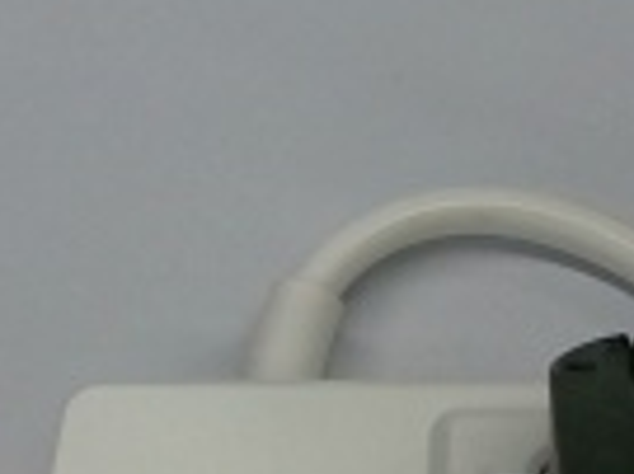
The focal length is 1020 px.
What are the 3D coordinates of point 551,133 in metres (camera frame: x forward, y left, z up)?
(0.166, -0.038, 0.017)

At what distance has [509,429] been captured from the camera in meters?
0.11

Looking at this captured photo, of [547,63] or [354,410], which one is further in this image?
[547,63]

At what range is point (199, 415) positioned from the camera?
0.12 meters

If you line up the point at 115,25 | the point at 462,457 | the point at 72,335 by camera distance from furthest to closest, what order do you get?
the point at 115,25 → the point at 72,335 → the point at 462,457

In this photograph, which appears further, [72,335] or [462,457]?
[72,335]

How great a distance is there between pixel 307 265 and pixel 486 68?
53mm

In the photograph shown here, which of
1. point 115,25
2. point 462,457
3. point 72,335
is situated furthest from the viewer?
point 115,25

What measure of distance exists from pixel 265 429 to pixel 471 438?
23mm

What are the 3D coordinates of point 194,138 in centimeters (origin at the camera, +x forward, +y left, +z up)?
(17.5, 1.8, 1.5)

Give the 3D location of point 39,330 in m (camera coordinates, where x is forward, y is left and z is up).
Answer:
(0.159, 0.039, -0.014)

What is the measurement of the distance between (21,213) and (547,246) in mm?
81

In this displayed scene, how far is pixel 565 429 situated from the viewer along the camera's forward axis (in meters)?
0.08

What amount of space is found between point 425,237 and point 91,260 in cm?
5.1

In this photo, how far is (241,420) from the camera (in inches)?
4.67

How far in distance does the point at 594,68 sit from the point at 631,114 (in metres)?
0.01

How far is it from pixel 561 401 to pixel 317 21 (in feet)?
0.36

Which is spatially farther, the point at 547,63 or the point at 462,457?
the point at 547,63

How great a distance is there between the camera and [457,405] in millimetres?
114

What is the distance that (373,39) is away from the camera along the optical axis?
0.598 feet

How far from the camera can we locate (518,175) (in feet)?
0.53

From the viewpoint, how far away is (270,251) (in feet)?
0.53

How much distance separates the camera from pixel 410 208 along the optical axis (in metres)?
0.15
